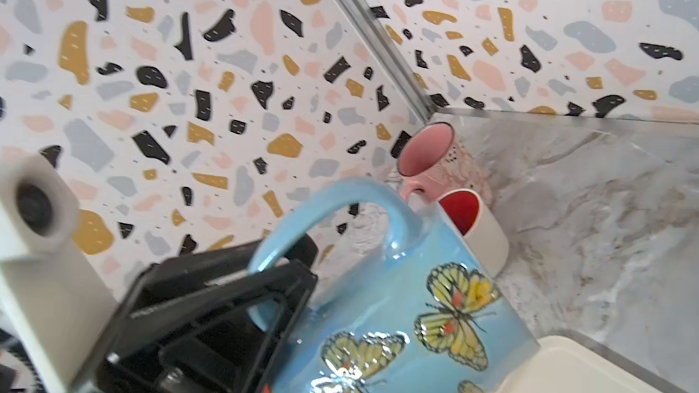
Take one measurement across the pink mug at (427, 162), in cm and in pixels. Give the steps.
Actual size ≈ 10.3 cm
Endpoints: (397, 161), (477, 164)
Size in the image = √((477 − 397)² + (164 − 161)²) = 80 px
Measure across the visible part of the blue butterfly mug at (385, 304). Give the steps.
Actual size ≈ 10.2 cm
Endpoints: (273, 384), (466, 247)
Size in the image = √((466 − 273)² + (384 − 247)²) = 237 px
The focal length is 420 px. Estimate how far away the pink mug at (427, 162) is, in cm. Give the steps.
Distance = focal length × actual size / size in the image = 420 × 10.3 / 80 = 54.1 cm
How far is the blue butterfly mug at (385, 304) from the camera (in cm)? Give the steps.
Distance = focal length × actual size / size in the image = 420 × 10.2 / 237 = 18.1 cm
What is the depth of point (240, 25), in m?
0.671
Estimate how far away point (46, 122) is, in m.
0.581
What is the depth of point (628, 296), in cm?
40.2
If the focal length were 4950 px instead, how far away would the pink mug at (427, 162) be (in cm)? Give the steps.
Distance = focal length × actual size / size in the image = 4950 × 10.3 / 80 = 637.3 cm
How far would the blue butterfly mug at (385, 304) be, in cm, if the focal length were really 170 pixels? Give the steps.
Distance = focal length × actual size / size in the image = 170 × 10.2 / 237 = 7.3 cm
